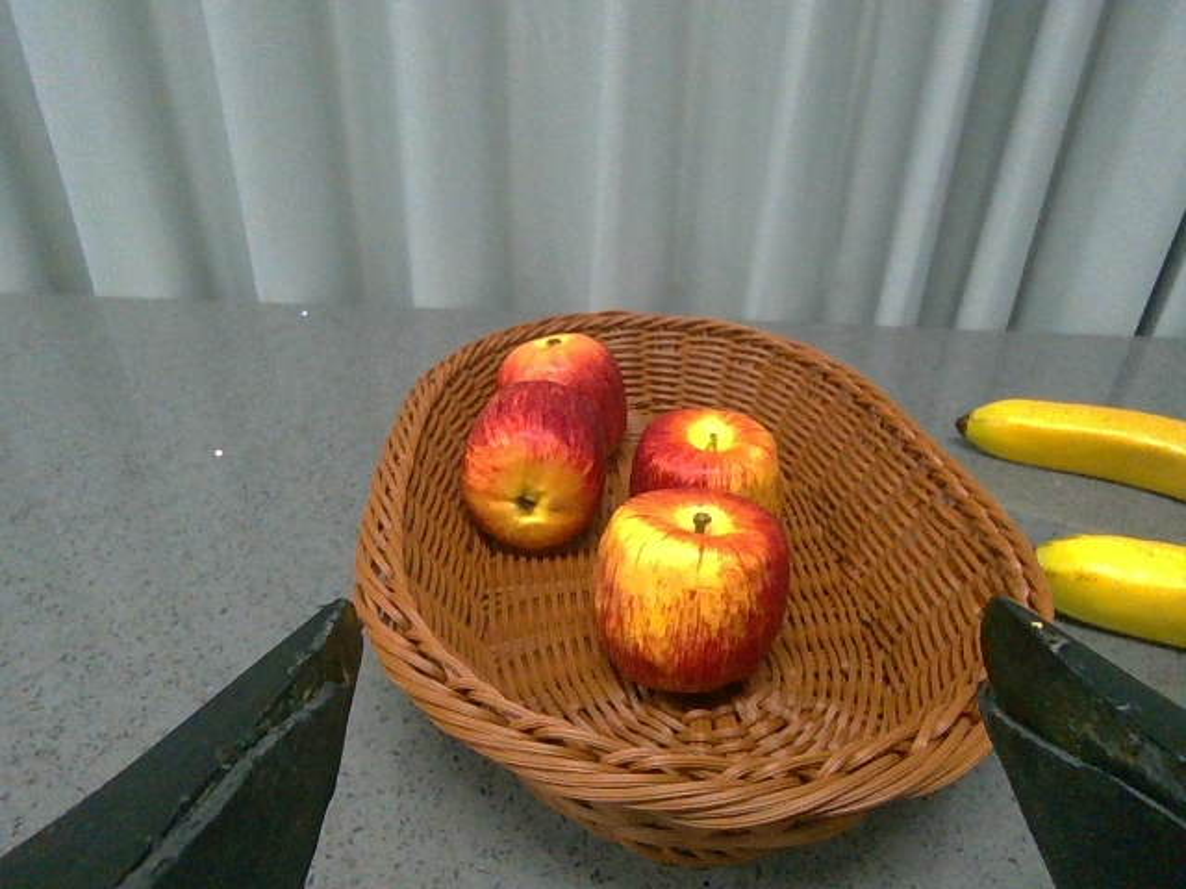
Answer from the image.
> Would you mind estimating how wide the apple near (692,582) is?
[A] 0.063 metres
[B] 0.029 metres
[A]
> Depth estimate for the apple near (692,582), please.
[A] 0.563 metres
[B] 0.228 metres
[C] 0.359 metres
[B]
